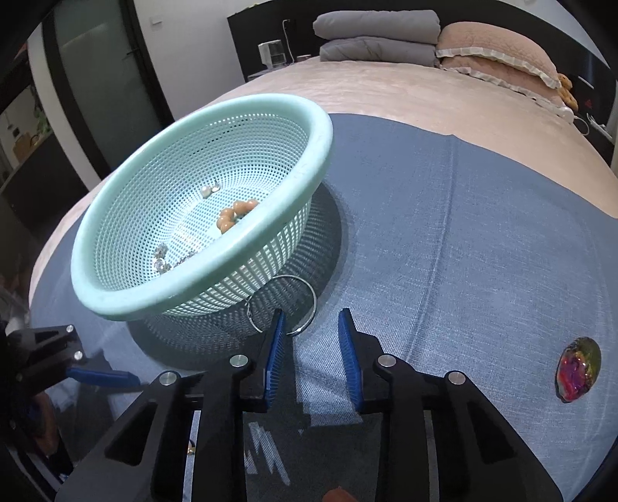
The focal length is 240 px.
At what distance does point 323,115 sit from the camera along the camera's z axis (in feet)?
0.400

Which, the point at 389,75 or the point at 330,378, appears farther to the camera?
the point at 389,75

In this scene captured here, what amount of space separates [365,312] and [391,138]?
0.681 ft

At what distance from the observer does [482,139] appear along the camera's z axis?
0.233m

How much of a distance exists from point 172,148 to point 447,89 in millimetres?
620

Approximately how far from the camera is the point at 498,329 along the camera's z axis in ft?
0.350

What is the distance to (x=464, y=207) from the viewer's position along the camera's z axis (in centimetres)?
16.4

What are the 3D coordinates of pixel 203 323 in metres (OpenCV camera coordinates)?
(-0.070, 0.045, 0.144)

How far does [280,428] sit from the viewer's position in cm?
10.0

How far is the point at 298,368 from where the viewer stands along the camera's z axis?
0.119m

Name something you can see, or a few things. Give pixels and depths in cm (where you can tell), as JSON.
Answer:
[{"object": "thin silver bangle", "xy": [309, 294]}, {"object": "iridescent brooch", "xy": [578, 369]}, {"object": "beige bed", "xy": [386, 93], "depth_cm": 38.2}, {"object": "blue-grey cloth", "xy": [464, 239], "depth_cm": 14.8}]

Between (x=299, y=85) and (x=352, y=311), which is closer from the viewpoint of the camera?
(x=352, y=311)

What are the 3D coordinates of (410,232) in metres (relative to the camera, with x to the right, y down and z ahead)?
(0.073, -0.017, 0.159)

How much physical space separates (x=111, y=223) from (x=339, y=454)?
0.234 metres

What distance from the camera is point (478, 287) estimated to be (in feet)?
0.411

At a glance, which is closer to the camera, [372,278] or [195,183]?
[372,278]

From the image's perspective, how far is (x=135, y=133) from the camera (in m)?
1.116

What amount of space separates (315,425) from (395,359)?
2.36 inches
